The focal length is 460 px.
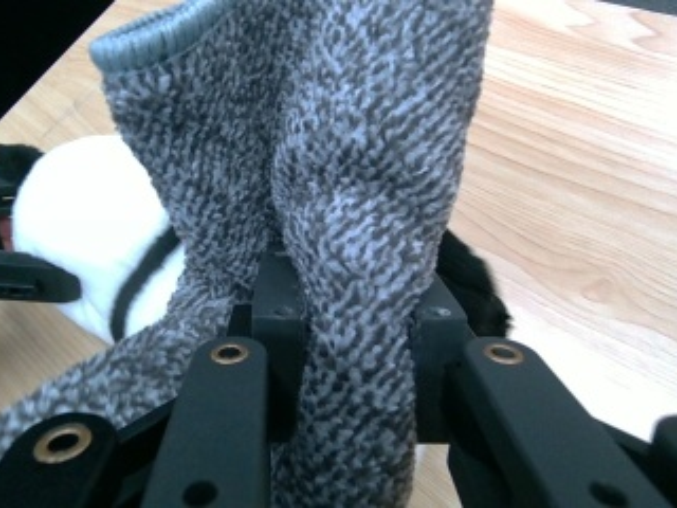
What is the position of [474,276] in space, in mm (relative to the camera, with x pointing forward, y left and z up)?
(135, -39, -6)

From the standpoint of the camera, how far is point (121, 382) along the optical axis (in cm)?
8.3

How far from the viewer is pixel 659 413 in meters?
0.220

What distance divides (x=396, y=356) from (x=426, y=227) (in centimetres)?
2.3

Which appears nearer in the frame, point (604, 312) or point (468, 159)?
point (604, 312)

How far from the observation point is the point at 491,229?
0.272 meters

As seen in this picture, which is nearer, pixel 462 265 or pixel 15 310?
pixel 462 265

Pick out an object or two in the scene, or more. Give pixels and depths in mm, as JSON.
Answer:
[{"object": "grey knitted sock", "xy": [320, 159], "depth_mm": 81}]

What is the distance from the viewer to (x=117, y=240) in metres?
0.184

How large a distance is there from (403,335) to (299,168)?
0.114 feet

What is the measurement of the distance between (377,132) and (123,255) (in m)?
0.143

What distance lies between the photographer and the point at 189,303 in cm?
10.5

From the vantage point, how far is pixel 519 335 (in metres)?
0.245

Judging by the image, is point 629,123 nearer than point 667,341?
No

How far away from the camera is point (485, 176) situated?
0.287 m

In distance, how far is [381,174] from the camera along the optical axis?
0.080 meters

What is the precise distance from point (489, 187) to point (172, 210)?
22.7cm

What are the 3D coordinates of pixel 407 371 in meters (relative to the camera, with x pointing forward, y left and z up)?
(0.078, -0.011, -0.020)
